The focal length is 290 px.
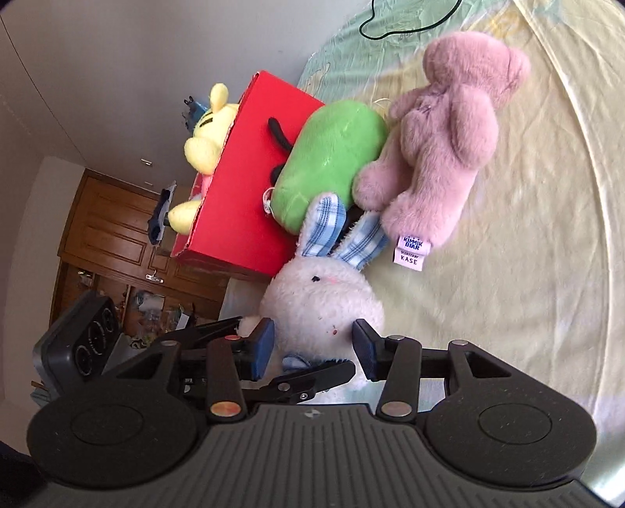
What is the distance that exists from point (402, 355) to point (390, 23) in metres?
0.44

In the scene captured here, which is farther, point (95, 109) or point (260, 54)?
point (95, 109)

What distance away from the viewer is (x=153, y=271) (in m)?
2.46

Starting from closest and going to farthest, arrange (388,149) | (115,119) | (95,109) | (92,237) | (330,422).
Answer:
(330,422) → (388,149) → (95,109) → (115,119) → (92,237)

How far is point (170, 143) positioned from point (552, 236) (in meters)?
1.61

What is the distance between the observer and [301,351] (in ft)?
0.48

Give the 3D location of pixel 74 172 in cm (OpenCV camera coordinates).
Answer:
(-233.4, -78.0, 204.8)

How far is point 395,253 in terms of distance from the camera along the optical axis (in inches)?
6.20

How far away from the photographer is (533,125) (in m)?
0.12

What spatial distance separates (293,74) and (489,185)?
2.495ft

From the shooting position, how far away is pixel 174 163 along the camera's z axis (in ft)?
5.29

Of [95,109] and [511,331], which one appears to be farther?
[95,109]

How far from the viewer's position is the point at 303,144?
0.706 feet

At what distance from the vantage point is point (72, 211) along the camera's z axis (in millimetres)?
2059

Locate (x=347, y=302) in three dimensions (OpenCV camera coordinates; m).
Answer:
(0.018, 0.026, 0.150)

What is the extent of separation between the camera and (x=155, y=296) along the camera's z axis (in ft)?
8.21

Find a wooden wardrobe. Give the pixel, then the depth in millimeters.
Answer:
[117,242], 2297 millimeters

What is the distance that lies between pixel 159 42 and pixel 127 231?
2.21 metres
